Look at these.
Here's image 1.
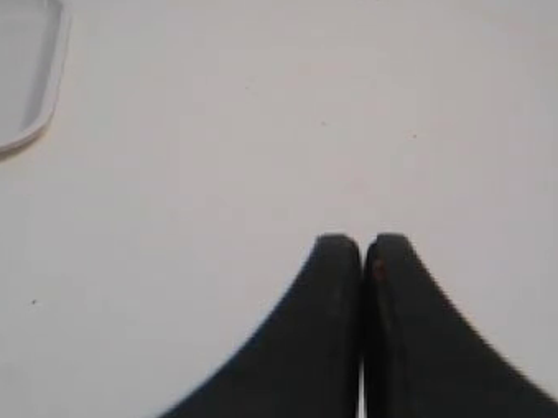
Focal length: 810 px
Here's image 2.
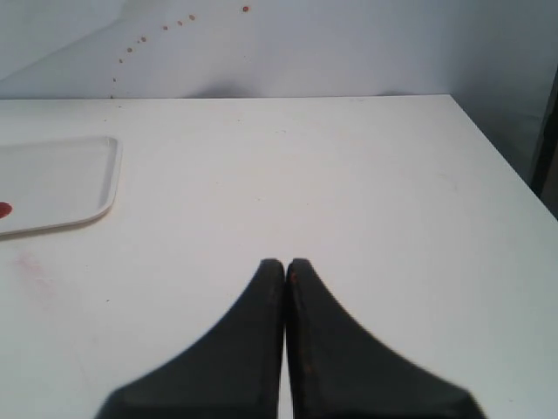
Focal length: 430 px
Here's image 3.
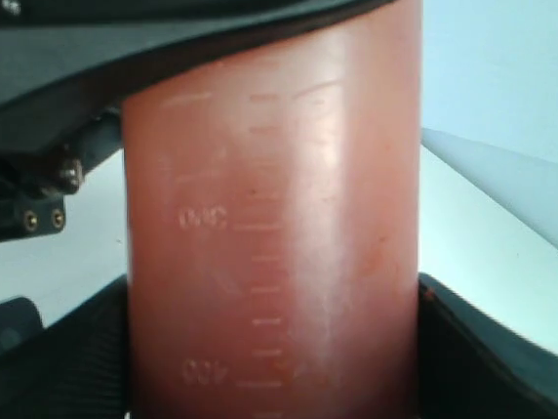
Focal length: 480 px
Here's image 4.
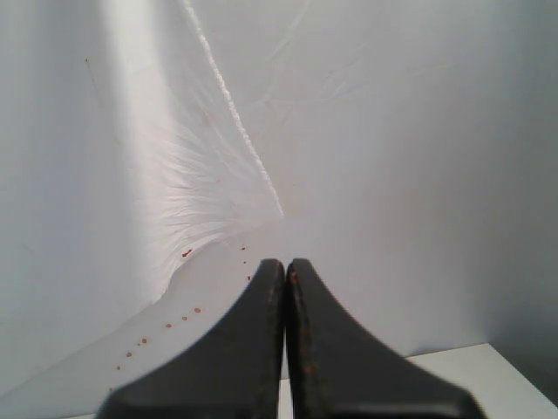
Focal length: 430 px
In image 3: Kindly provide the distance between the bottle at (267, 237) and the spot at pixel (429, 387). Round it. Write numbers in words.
Two inches

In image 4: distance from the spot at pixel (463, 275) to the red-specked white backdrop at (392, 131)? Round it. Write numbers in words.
Nine inches

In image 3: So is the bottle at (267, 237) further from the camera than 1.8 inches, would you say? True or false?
True

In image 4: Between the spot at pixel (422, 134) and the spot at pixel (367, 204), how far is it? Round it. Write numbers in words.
Four inches

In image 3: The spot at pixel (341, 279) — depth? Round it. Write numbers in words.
Three inches

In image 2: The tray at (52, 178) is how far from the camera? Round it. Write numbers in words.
Twenty inches

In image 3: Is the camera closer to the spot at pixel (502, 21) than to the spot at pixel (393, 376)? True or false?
False

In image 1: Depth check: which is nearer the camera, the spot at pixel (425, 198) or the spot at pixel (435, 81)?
The spot at pixel (425, 198)

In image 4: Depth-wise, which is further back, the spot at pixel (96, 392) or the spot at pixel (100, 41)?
The spot at pixel (96, 392)

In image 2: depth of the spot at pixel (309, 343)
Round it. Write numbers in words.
Three inches

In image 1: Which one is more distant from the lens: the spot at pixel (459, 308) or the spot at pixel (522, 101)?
The spot at pixel (522, 101)

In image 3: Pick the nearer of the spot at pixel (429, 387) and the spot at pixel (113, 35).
The spot at pixel (113, 35)

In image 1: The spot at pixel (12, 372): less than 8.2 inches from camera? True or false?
False

